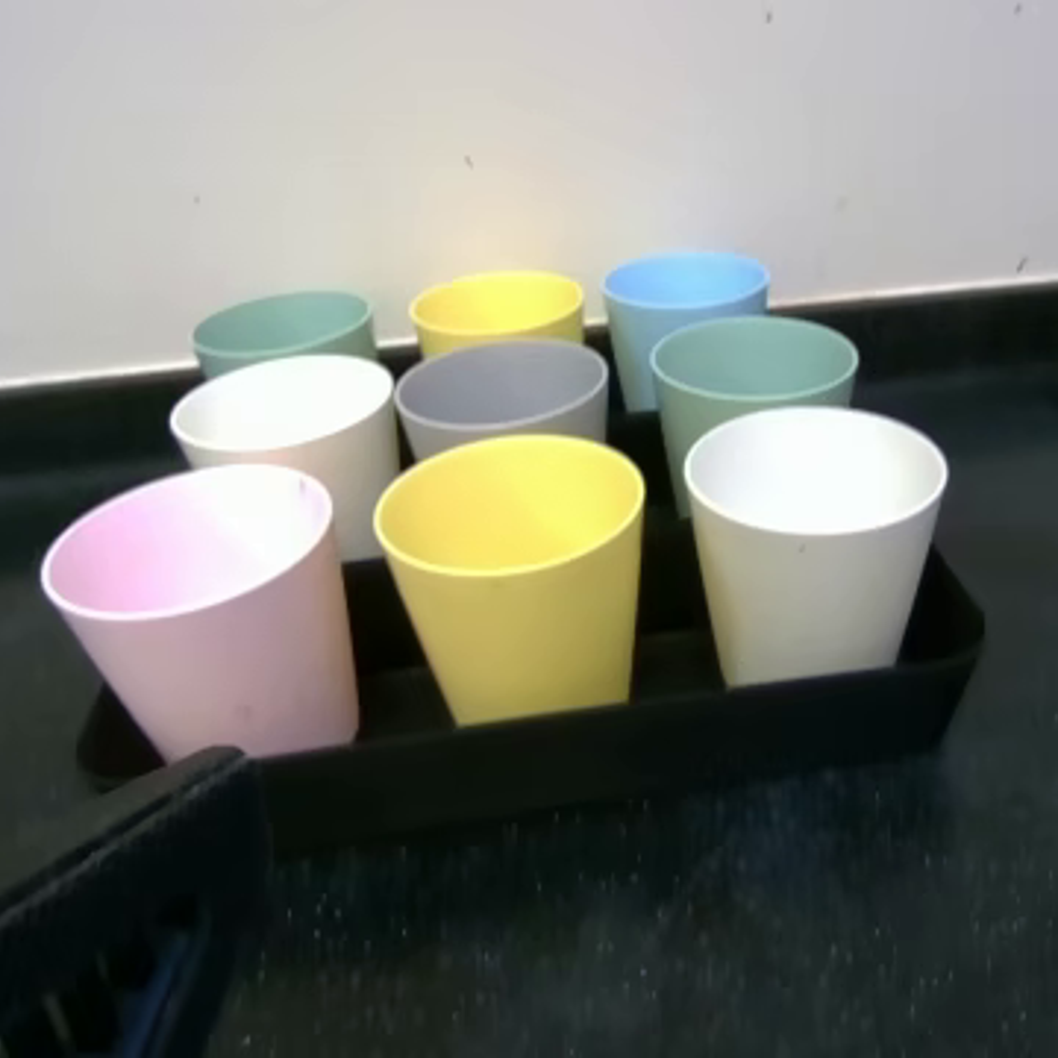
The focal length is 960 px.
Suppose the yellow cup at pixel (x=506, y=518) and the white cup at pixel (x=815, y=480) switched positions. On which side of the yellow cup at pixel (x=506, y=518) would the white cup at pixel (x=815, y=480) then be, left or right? left
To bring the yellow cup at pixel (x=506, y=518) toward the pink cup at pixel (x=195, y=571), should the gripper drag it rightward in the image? no
